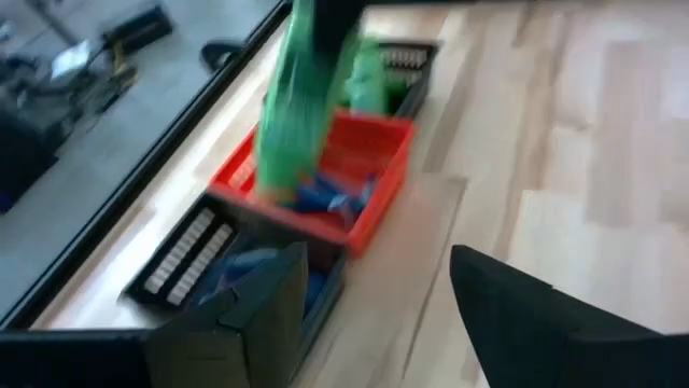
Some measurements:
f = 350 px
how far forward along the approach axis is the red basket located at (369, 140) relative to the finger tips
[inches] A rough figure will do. Roughly 8 inches ahead of the tips.
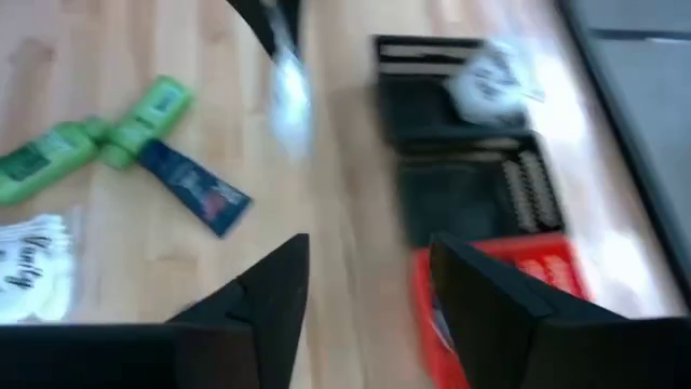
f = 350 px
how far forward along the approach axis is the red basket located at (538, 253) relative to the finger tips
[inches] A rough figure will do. Roughly 8 inches ahead of the tips.
